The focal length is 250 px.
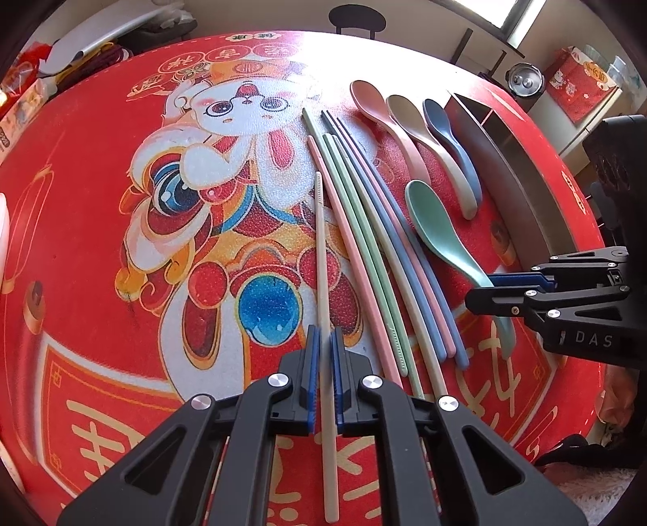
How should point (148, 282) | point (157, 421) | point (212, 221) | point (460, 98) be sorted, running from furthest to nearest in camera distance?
1. point (460, 98)
2. point (212, 221)
3. point (148, 282)
4. point (157, 421)

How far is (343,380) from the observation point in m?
0.083

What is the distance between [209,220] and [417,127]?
20.5 cm

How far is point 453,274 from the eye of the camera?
0.527 ft

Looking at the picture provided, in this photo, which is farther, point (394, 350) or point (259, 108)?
point (259, 108)

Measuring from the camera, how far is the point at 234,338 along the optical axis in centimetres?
12.3

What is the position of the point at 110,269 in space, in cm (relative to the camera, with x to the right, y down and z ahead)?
(-13.9, 0.0, 12.0)

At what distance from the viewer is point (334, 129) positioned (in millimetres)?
189

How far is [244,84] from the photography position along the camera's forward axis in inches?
8.22

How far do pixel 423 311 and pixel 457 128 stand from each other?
22.8 cm

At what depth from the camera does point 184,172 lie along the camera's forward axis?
0.508 ft

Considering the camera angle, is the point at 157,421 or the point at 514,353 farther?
the point at 514,353

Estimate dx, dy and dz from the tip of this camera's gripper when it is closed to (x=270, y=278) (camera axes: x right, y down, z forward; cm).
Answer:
(-2.8, -3.0, 0.8)

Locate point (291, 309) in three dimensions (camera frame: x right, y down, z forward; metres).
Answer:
(-0.016, 0.022, 0.134)

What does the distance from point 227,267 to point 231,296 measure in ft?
0.058

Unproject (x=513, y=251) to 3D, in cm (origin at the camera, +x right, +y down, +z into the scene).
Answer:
(18.1, -1.7, 18.4)

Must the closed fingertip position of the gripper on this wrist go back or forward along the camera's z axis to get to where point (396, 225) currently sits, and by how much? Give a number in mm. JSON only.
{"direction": "forward", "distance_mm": 30}

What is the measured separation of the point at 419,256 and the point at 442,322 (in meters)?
0.046

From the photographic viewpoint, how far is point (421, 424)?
0.212 ft

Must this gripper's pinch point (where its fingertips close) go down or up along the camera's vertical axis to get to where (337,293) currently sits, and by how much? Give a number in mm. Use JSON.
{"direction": "up", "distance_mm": 21}

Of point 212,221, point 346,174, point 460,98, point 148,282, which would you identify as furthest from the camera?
point 460,98

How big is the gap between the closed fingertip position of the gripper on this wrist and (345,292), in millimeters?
29

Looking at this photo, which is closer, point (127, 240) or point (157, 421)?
point (157, 421)

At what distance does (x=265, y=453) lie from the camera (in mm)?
53

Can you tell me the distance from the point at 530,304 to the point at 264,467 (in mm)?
137

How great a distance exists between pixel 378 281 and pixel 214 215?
0.110 m

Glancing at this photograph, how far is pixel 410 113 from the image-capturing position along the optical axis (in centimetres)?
20.6
